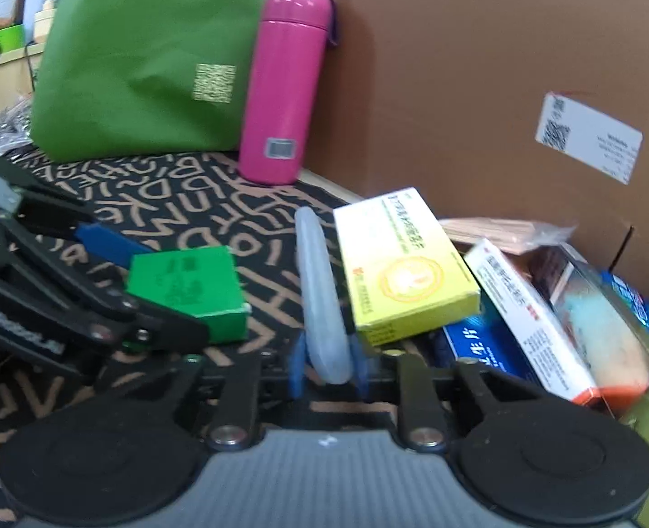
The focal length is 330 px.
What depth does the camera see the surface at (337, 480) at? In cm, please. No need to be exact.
It's roughly 4 centimeters from the lens.
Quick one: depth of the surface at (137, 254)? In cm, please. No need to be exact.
That's 17 centimeters.
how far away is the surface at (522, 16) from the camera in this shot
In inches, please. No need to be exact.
That's 6 inches.
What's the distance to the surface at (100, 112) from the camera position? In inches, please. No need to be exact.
Roughly 11 inches from the viewpoint.
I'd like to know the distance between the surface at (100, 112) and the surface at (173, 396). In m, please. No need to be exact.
The distance is about 0.37 meters.
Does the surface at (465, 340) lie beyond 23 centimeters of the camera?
no
